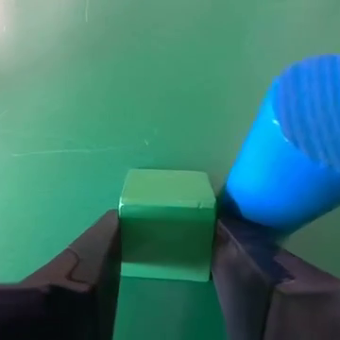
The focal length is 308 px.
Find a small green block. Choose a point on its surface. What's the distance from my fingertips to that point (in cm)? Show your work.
Where the fingertips would meet: at (166, 226), depth ≈ 11.0 cm
Small green block: at (166, 222), depth ≈ 9.1 cm
Forward = object depth − fingertip depth = 9.1 − 11.0 = -1.9 cm
Right of the fingertips ≈ -0.2 cm
Down from the fingertips ≈ -0.4 cm
Straight-line distance = √(forward² + right² + down²) = √((-1.9)² + (-0.2)² + (-0.4)²) = 2.0 cm
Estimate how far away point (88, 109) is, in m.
0.128
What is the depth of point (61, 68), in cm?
13.7
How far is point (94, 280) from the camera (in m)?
0.062
